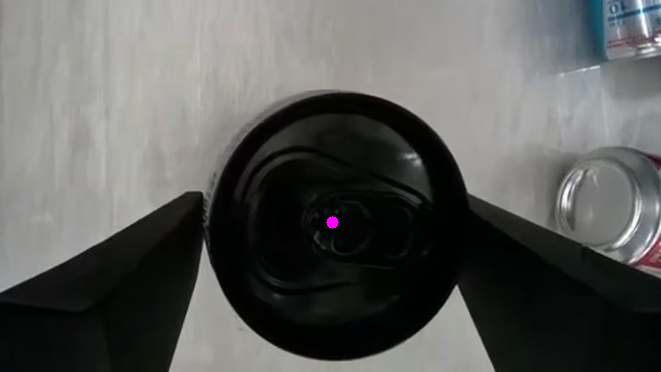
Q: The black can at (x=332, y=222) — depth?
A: 88mm
